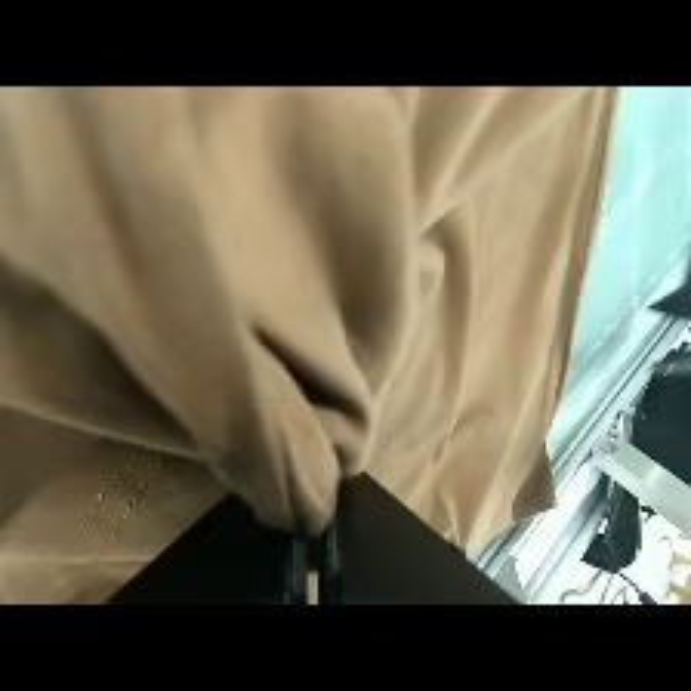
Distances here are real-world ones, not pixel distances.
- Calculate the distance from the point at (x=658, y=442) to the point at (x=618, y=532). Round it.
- Best guess: 4 inches.
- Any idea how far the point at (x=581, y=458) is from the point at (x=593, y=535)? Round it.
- roughly 6 inches
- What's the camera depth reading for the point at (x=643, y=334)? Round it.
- Roughly 24 inches from the viewpoint.
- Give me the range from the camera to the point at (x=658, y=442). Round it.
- I'd estimate 24 inches.
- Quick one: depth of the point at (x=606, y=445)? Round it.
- 23 inches from the camera.
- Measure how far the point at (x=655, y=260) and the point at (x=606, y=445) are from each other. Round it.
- About 6 inches apart.
